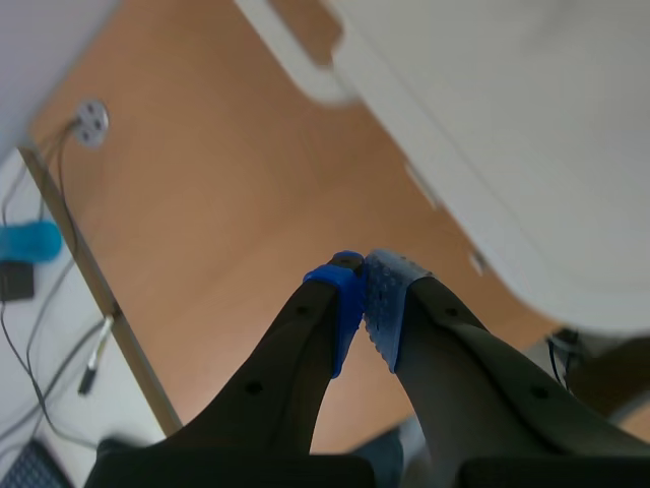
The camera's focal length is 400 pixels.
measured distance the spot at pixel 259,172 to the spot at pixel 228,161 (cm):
5.0
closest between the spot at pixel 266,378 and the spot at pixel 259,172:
spot at pixel 266,378
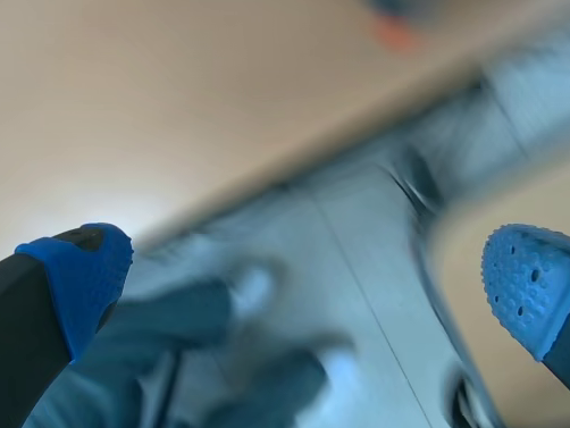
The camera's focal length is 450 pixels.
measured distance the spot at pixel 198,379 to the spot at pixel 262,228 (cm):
45.1
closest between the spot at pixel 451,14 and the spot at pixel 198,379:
spot at pixel 451,14
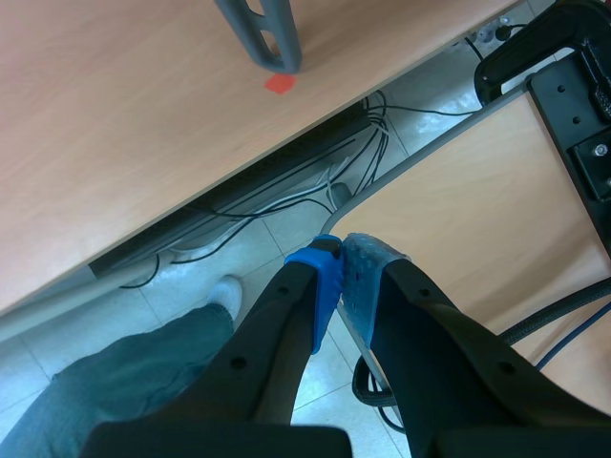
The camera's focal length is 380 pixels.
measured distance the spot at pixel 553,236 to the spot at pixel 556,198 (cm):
3.4
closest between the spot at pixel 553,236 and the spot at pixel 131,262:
spot at pixel 553,236
